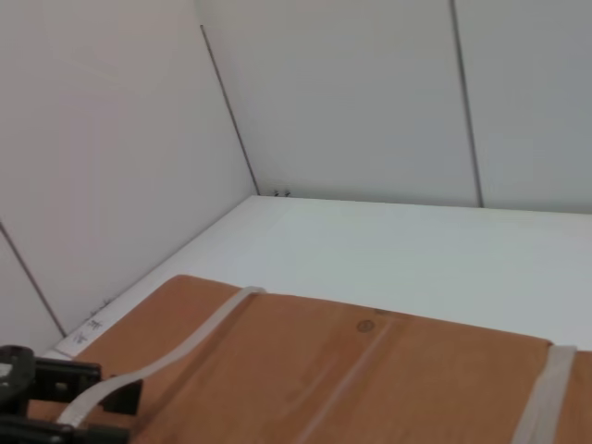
The camera is separated from the surface at (140,317) by 29 inches.
The camera is separated from the surface at (386,327) by 23 inches.
The camera is separated from the surface at (566,16) by 23 inches.
The camera is separated from the surface at (200,371) by 24 inches.
The camera is separated from the surface at (120,121) by 33 inches.
The camera is separated from the surface at (388,248) by 29 inches.
The camera is separated from the surface at (170,237) by 37 inches.
Measured point to point, the surface at (140,317) and the surface at (566,16) are 24 inches apart.
